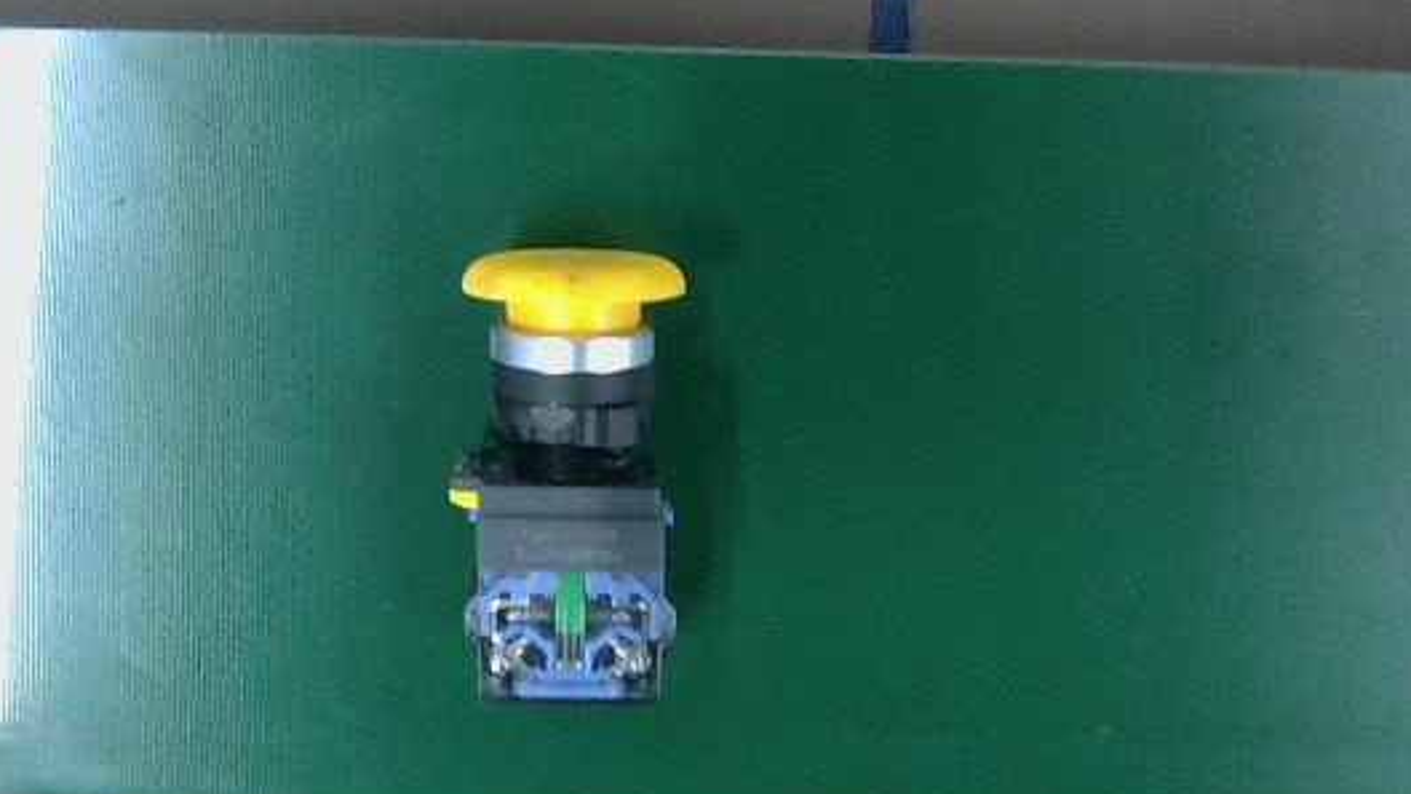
how long is the yellow-capped button near (x=554, y=292)
A: 7.1 cm
B: 23.6 cm
C: 13.0 cm
D: 3.9 cm
D
